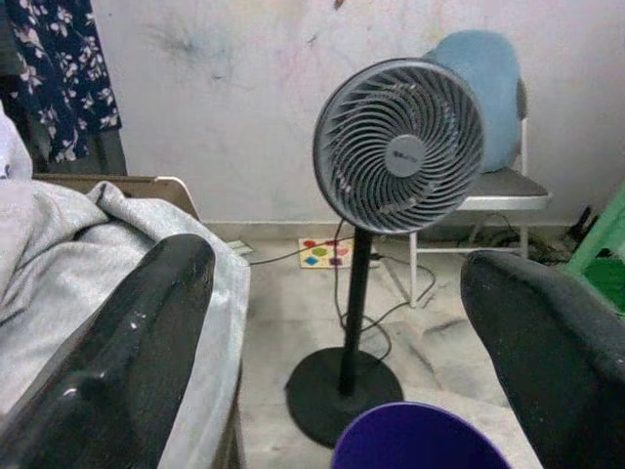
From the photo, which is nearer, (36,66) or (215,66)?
(36,66)

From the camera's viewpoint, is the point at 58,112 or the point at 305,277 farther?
the point at 305,277

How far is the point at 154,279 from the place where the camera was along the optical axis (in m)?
0.073

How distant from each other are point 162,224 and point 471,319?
0.252m

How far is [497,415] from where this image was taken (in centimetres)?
96.4

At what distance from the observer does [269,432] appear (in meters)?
0.884

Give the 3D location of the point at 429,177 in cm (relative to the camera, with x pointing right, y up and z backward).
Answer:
(17.5, 8.8, -60.5)

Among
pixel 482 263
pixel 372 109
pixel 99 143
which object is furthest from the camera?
pixel 99 143

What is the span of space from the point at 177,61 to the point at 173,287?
1.325m

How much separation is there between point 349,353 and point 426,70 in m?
0.606

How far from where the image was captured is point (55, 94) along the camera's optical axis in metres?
0.769

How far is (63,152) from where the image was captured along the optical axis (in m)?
0.799

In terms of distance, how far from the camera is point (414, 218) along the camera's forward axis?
62.4 centimetres

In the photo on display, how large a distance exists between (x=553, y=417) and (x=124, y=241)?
0.832 ft

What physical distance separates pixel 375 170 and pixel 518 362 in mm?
530

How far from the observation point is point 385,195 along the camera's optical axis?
610 mm

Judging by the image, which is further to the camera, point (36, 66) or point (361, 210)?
point (36, 66)

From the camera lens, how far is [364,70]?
54.1cm

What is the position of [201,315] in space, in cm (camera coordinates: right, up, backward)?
(-2.8, -2.0, -9.7)

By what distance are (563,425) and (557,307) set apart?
2.0cm

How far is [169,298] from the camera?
7.1cm

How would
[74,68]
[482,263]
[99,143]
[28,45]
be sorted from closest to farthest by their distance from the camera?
1. [482,263]
2. [28,45]
3. [74,68]
4. [99,143]

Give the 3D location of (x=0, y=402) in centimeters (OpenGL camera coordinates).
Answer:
(-13.8, -7.3, -17.3)
